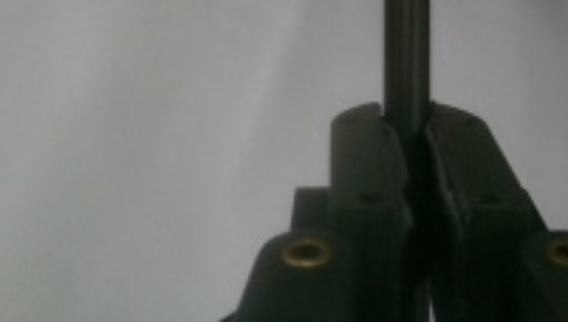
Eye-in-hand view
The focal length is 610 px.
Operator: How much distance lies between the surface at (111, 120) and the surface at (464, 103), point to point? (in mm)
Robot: roughly 123 millimetres
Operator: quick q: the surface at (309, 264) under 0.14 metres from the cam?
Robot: yes
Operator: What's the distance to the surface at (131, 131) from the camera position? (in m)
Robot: roughly 0.20 metres
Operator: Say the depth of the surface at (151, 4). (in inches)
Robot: roughly 9 inches
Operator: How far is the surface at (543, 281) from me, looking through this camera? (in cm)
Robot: roughly 6 centimetres
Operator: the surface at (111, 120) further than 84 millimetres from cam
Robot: yes
